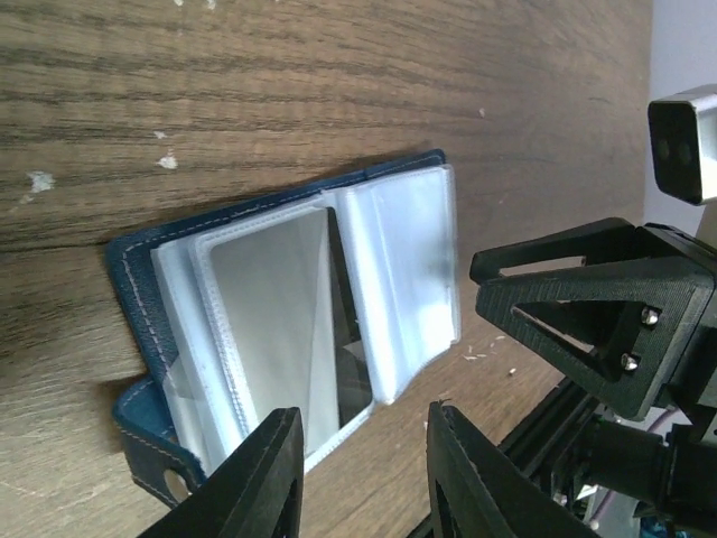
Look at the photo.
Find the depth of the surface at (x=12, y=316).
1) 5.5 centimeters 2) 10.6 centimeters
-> 2
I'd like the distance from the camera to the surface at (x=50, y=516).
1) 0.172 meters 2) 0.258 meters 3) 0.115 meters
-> 3
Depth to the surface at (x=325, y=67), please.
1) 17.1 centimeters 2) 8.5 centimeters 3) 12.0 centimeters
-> 1
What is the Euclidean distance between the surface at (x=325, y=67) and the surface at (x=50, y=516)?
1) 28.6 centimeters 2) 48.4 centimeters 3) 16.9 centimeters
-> 3
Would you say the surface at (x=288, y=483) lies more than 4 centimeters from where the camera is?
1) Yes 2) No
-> 1
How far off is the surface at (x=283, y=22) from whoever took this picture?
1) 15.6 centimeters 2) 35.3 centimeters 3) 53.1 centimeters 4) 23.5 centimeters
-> 1
